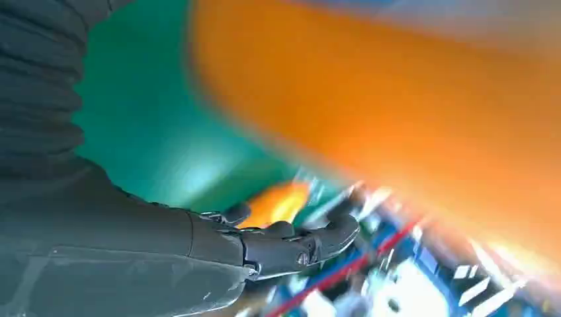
- How far back from the lens is the spot at x=91, y=78? Measure in mm.
- I'd say 205 mm.
- Is the spot at x=137, y=22 at less than 300 mm from the camera?
- yes
- Which would the camera see as farther away: the spot at x=120, y=22 or the spot at x=98, y=144?
- The more distant is the spot at x=98, y=144.
- What distance separates the spot at x=90, y=129 from the camera? Measure in mm.
- Depth: 229 mm.
- What distance is there between the spot at x=120, y=22 and the spot at x=137, y=22? Measure in mm.
- That's roughly 11 mm.
- How far does the spot at x=98, y=144 sit from the spot at x=90, y=129? Measure in mm.
- Straight line: 18 mm.
